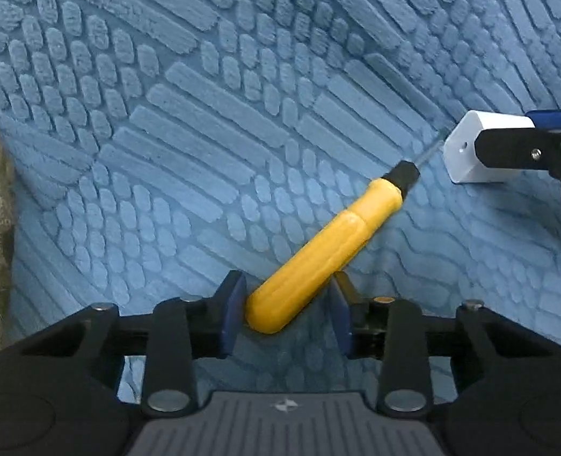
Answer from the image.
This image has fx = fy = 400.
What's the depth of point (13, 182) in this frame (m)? 0.164m
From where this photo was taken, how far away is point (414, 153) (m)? 0.218m
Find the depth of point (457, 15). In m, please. 0.154m
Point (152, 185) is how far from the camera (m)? 0.182m
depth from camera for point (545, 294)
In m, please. 0.188m
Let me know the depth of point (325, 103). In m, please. 0.183m
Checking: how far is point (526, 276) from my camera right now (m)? 0.193m
